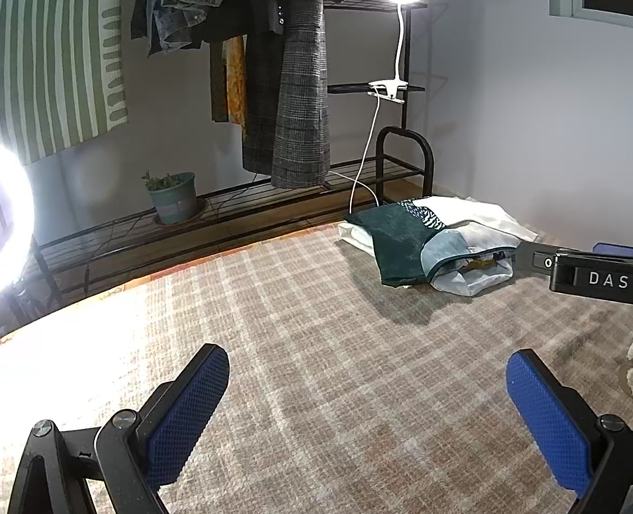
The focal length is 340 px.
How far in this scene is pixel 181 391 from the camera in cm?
8.3

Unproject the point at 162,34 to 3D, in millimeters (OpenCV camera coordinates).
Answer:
(-336, -448, 530)

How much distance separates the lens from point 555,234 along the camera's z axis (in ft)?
3.199

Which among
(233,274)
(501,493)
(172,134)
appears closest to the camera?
(501,493)

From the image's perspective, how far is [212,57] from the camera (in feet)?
2.643

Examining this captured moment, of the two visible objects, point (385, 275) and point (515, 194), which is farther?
point (515, 194)

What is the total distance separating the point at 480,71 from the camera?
1052 millimetres

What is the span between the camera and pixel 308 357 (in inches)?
14.31

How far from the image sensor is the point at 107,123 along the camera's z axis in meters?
0.714

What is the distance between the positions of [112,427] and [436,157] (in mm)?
1596

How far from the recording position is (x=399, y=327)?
39.1cm

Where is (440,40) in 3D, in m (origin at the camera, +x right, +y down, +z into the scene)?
(0.503, -0.949, 1.174)

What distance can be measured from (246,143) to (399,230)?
728 mm

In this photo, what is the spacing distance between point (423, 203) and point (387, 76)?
47.53 inches

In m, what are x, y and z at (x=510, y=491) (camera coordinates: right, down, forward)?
(0.153, 0.200, 0.196)

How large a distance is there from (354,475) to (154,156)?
137.9 centimetres

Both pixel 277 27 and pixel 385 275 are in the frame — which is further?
pixel 277 27

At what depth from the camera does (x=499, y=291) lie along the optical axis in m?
0.428

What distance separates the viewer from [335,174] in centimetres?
115.5

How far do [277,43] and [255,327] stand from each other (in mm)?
645

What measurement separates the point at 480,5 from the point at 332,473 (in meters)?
1.466

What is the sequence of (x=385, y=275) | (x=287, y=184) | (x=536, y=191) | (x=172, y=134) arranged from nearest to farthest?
(x=385, y=275), (x=287, y=184), (x=536, y=191), (x=172, y=134)

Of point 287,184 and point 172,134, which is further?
point 172,134
